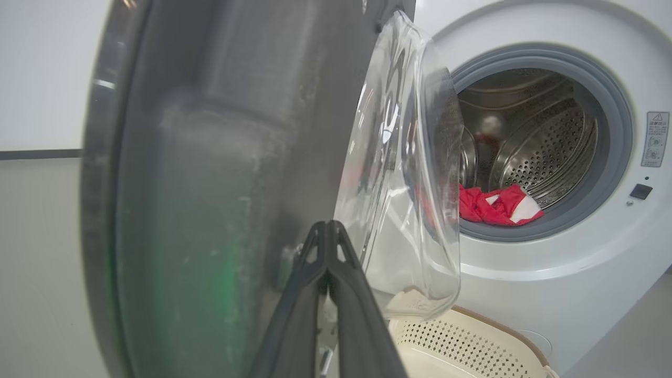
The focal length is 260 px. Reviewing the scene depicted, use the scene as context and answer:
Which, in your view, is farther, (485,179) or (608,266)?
(485,179)

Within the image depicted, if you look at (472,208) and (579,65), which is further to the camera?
(472,208)

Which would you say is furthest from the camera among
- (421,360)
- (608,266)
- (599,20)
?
(421,360)

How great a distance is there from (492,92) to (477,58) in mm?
321

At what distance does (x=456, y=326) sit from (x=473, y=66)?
0.537 m

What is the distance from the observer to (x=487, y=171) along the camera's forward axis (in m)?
0.762

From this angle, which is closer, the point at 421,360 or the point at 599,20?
the point at 599,20

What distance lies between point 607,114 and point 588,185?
11.9 cm

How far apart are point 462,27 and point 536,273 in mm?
474

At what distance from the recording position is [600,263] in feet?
1.407

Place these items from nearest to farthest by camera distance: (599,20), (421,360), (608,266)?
(599,20) → (608,266) → (421,360)

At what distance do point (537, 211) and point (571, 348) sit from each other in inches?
12.11

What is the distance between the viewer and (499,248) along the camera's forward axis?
514 mm

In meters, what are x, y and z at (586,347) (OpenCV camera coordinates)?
(0.519, 0.300, 0.499)

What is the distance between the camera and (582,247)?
0.448 m

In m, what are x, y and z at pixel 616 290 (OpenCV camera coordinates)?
(0.506, 0.157, 0.433)

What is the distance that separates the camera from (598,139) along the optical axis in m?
0.397

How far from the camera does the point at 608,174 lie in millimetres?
392

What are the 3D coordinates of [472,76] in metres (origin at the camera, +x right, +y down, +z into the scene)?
(0.225, -0.209, 0.415)

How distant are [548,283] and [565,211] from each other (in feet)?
0.478

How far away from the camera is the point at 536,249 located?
484mm

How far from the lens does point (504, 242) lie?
0.507 metres

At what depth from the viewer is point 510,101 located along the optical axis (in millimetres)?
656
